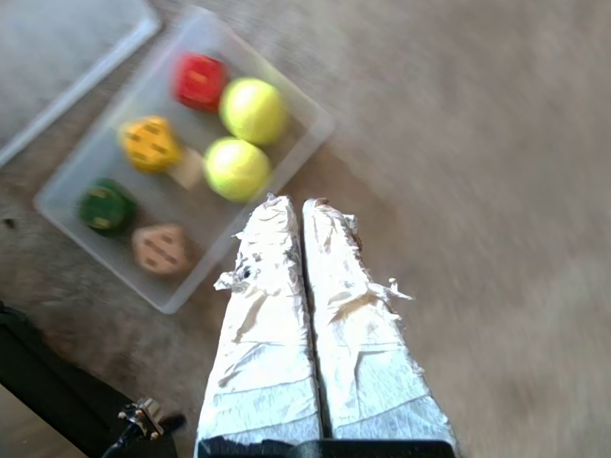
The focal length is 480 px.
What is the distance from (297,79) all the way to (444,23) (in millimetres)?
185

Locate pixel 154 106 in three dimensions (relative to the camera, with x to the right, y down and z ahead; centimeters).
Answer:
(-17.8, -14.4, 55.2)

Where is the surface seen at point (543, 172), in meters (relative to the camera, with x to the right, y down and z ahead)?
(0.282, -0.066, 0.603)

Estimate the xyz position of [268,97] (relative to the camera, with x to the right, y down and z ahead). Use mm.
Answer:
(-41, -141, 518)

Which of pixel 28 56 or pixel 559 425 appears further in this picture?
pixel 559 425

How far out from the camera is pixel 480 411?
61.0 cm

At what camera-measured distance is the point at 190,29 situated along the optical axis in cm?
55.9

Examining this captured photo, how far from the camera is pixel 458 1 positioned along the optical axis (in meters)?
0.586

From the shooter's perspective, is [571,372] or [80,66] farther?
[571,372]

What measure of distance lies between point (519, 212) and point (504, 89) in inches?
5.80

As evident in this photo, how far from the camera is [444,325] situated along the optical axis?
0.600 meters

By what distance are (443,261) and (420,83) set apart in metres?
0.214

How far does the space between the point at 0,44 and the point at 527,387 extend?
0.763 m

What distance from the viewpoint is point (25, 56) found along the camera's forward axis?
1.772 feet

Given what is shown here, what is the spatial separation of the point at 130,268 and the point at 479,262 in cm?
41.8

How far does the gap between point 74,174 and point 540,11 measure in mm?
576

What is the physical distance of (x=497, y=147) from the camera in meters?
0.597

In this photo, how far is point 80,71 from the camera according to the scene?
0.546 meters

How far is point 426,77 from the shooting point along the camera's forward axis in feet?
1.926

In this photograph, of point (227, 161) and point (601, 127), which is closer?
point (227, 161)

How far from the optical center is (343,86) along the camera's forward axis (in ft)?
1.902
